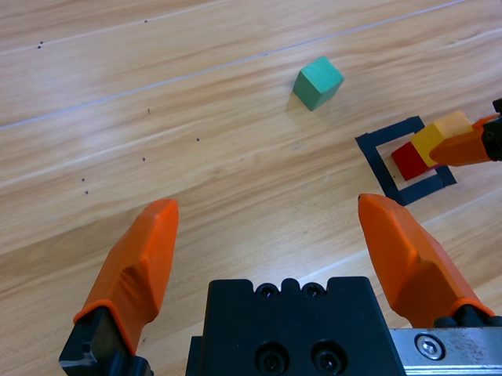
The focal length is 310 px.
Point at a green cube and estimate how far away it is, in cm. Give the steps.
Position in the image: (317, 82)
Endpoints: (299, 99), (334, 66)
Span in the image = √((334 − 299)² + (99 − 66)²) = 48 px
True span ≈ 5.6 cm
Depth = focal length × true span ÷ span in the image = 310 × 5.6 ÷ 48 = 36.2 cm
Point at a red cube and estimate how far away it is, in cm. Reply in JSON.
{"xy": [407, 158], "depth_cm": 36.9}
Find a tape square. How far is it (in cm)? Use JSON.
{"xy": [376, 160], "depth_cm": 39.0}
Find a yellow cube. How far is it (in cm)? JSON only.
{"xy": [439, 135], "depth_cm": 31.5}
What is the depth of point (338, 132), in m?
0.395
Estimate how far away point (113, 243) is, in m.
0.329
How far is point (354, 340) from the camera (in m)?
0.066
